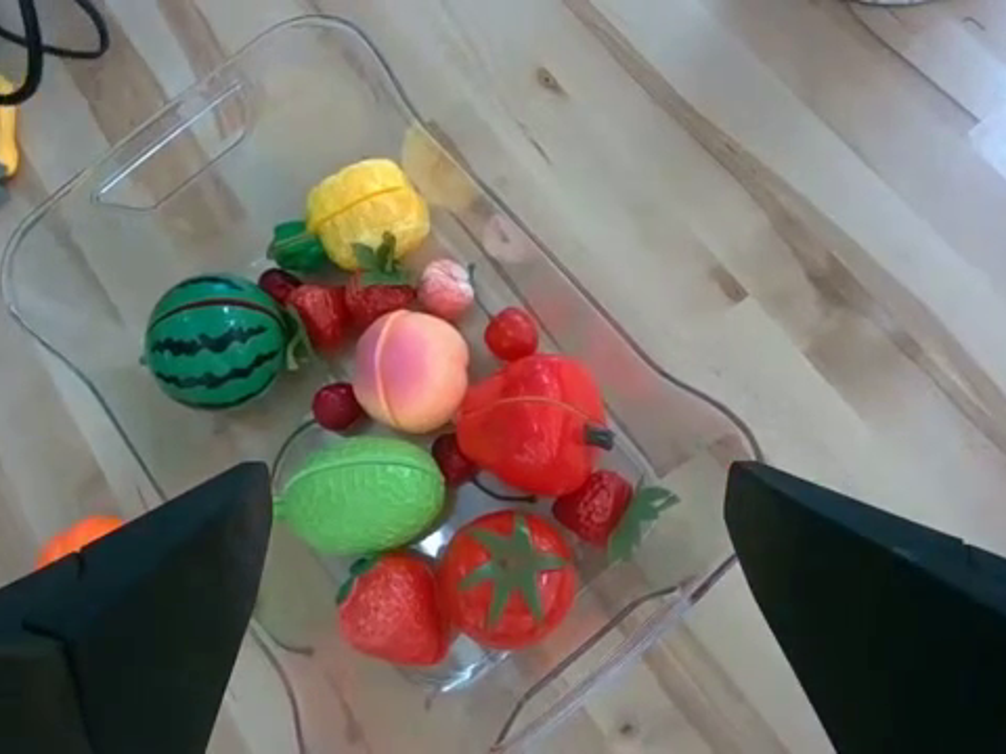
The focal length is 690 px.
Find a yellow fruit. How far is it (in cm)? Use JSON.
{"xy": [369, 208], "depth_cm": 30.8}
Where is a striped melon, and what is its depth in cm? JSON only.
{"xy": [216, 342], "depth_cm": 29.4}
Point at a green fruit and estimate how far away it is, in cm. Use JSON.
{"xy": [363, 495], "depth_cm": 27.8}
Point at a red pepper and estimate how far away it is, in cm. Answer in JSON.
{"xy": [531, 422], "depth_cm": 26.9}
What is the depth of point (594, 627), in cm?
30.0
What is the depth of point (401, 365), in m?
0.289
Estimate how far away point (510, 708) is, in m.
0.296
